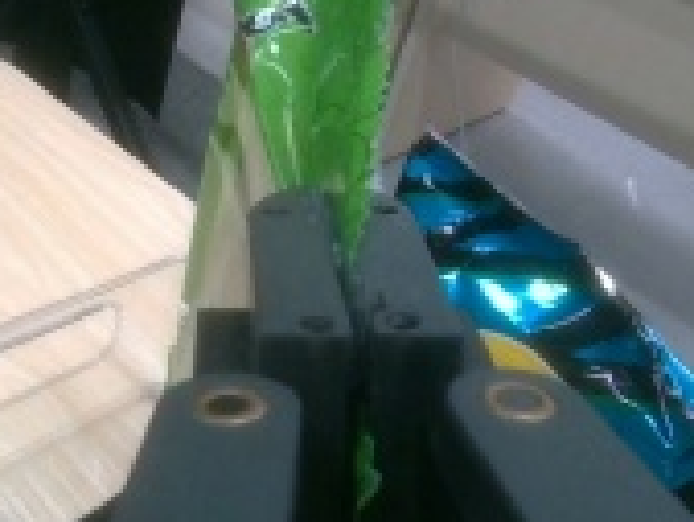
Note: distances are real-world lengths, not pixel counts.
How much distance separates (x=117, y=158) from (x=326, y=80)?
449mm

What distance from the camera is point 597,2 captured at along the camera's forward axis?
1418 mm

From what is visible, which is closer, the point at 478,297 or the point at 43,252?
the point at 478,297

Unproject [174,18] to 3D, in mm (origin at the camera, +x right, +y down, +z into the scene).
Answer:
(-273, -382, 1367)

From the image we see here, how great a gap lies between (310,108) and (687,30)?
4.516ft

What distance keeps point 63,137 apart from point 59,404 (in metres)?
0.215

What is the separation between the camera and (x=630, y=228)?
188.7 centimetres

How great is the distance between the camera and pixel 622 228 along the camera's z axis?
73.89 inches

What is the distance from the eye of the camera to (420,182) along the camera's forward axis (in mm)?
257

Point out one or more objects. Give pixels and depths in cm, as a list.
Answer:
- green snack packet [305, 80]: 12.0 cm

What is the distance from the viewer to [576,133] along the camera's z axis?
7.074 feet

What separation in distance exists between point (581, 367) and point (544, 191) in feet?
5.745

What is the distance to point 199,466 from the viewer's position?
0.205 feet

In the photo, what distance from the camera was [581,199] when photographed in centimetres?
192.2

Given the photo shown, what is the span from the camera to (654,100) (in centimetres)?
143.0

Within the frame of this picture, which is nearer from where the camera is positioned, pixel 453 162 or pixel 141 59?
pixel 453 162

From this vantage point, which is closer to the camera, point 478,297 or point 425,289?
point 425,289

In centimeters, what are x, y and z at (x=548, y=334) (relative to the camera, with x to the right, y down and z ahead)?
(4.4, 1.6, 20.9)
